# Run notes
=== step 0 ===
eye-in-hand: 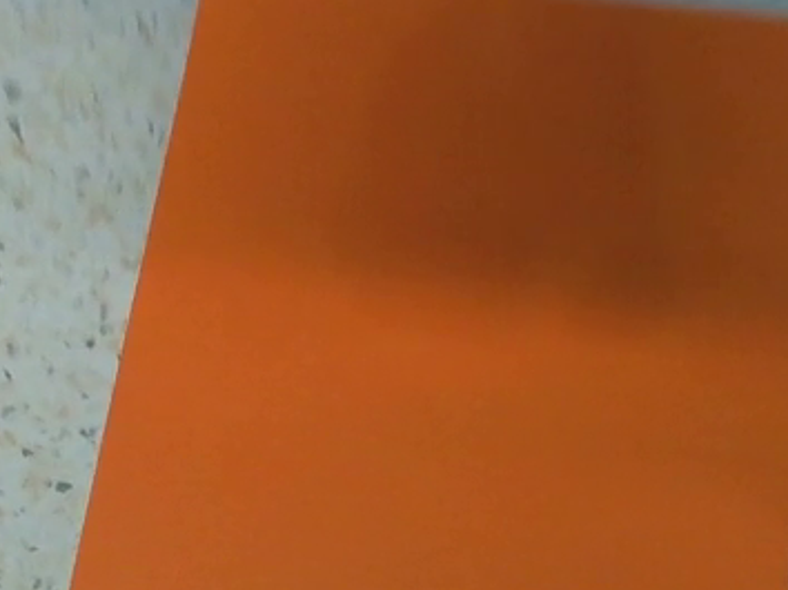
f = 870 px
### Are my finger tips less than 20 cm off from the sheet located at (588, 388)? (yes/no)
yes

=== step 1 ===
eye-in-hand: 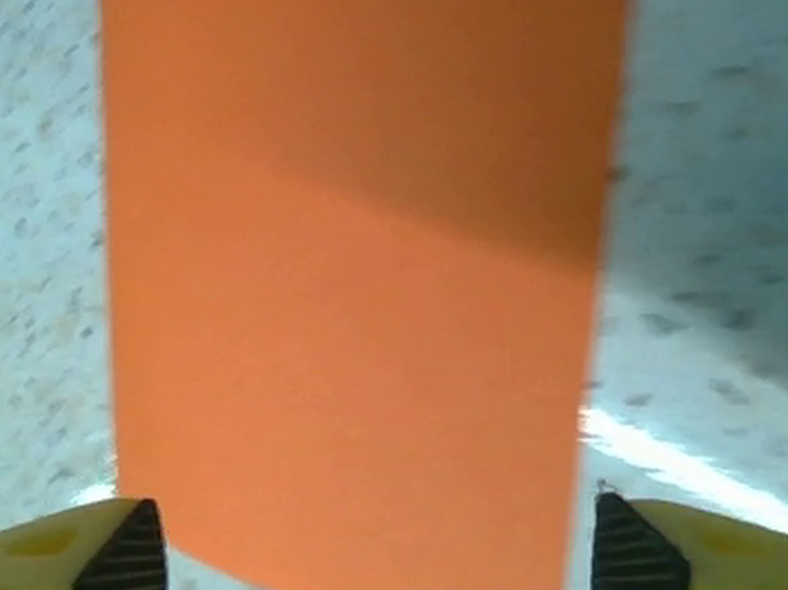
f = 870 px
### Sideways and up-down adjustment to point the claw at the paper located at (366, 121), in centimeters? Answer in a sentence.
You point straight at the paper located at (366, 121) after moving 0.2 cm to the left and 2.6 cm up.

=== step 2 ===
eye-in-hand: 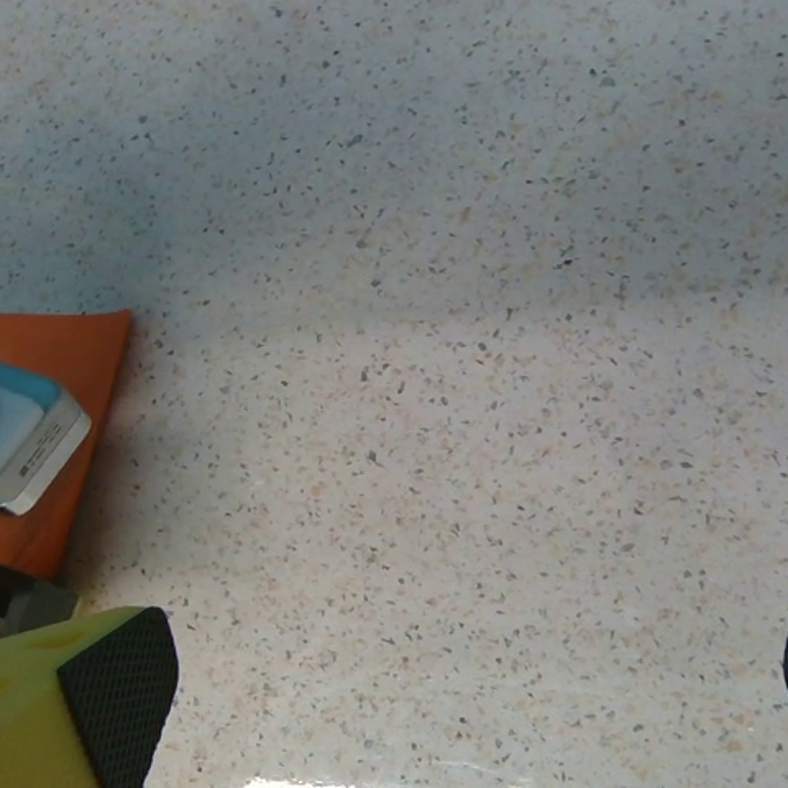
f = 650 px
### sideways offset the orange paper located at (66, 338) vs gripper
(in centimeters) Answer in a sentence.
The side-to-side move that centers the gripper on the orange paper located at (66, 338) is 18.2 cm to the left.

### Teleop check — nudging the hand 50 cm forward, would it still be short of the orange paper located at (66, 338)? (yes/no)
no

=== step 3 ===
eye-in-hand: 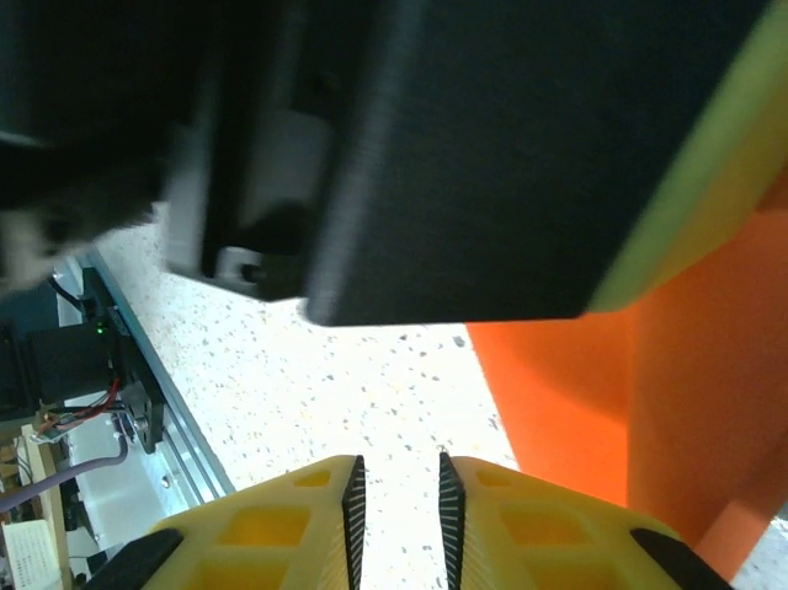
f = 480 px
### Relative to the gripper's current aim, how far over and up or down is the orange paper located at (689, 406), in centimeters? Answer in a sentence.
Pointing the fingers straight at the orange paper located at (689, 406) calls for a shift of 5.7 cm to the right and 1.1 cm up.

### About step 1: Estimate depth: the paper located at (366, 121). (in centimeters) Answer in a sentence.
The estimated depth of the paper located at (366, 121) from the camera is 13.5 cm.

